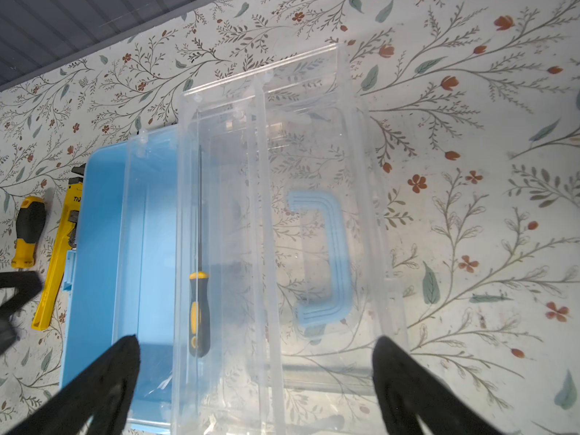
| distance from fingertips to the pipe wrench seen at x=60, y=247 | 39.7 centimetres |
| sideways alignment to the open light-blue tool kit case seen at x=96, y=243 | 17.5 centimetres to the left |
| the open light-blue tool kit case seen at x=96, y=243 along-axis offset from fingertips | 17.0 centimetres |
